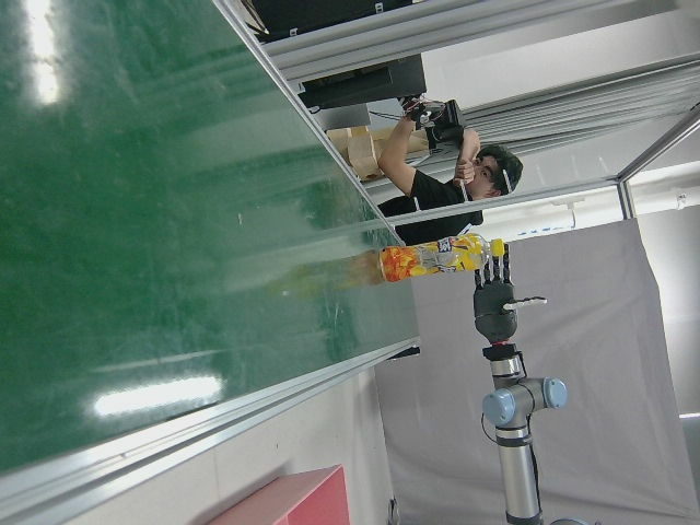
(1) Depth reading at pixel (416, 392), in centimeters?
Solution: 169.5 cm.
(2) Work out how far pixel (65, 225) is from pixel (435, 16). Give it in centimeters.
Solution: 55.7 cm.
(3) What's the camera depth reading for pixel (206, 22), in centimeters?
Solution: 30.6 cm.
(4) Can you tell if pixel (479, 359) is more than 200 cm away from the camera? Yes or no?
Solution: No.
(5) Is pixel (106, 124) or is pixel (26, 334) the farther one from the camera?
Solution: Pixel (106, 124).
